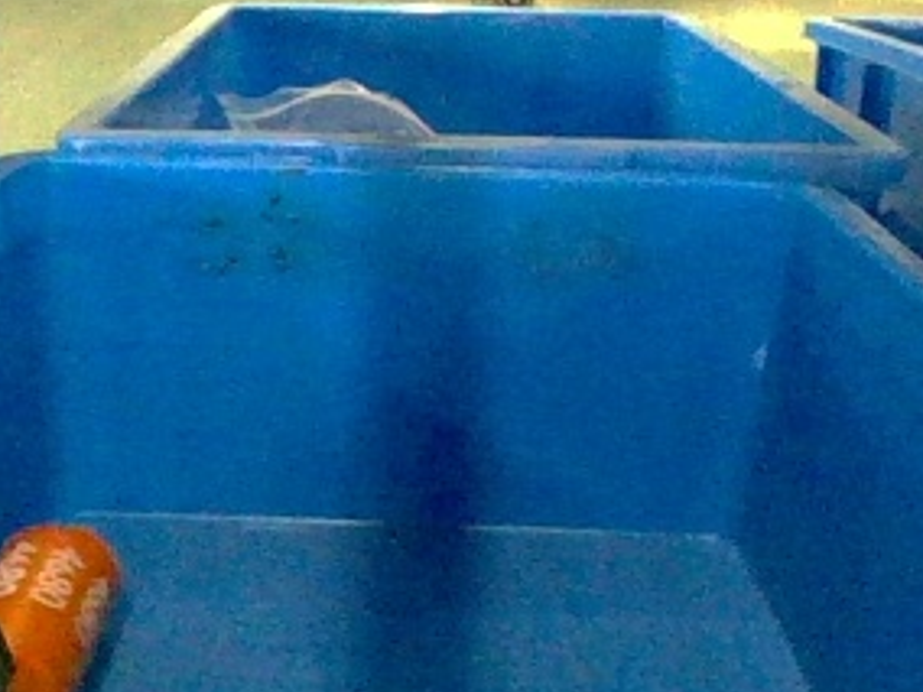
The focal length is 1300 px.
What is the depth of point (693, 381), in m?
0.527
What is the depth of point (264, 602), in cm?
49.9
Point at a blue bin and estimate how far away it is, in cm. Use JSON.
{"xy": [690, 105], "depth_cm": 85.7}
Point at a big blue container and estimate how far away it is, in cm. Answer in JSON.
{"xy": [638, 592], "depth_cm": 51.2}
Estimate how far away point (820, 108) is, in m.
0.623
